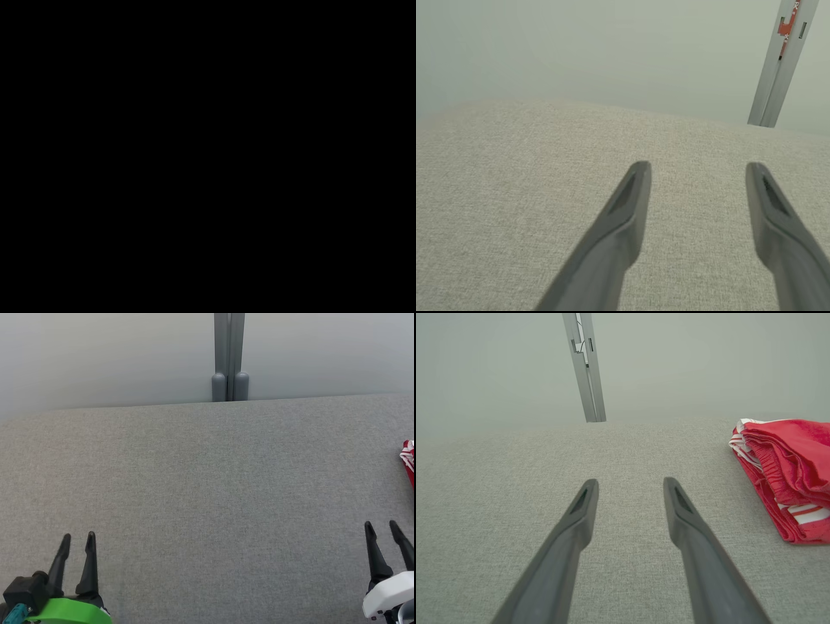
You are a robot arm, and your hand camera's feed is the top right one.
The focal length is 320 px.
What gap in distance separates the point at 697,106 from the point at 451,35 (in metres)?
0.585

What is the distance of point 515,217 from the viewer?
0.900 feet

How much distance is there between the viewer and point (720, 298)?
0.210 meters

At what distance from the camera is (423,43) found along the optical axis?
81.2 cm

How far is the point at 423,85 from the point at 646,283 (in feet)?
2.814

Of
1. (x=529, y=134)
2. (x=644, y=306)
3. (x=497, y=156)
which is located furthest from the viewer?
(x=529, y=134)

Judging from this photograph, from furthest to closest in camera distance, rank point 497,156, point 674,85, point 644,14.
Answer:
point 674,85
point 644,14
point 497,156

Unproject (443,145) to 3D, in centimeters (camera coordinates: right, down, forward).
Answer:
(-18.6, -1.1, 37.3)

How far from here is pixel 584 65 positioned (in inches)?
30.21

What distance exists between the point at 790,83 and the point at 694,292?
0.651 meters

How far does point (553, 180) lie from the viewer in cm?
31.4

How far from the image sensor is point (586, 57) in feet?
2.482

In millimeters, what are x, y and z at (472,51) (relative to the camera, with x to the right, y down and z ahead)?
(-340, -241, 800)

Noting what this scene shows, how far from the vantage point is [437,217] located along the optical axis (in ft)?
0.906

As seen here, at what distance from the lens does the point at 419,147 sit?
1.229ft

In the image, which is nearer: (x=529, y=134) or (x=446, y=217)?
(x=446, y=217)

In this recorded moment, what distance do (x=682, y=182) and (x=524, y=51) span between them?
0.603 meters

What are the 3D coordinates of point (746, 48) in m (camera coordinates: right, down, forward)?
(0.276, -0.244, 0.676)

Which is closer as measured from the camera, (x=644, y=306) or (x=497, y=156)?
(x=644, y=306)

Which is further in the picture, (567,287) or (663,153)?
(663,153)

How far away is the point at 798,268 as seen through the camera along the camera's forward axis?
0.217 ft

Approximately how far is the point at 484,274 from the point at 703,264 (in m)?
0.151

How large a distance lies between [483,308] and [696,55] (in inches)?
25.25
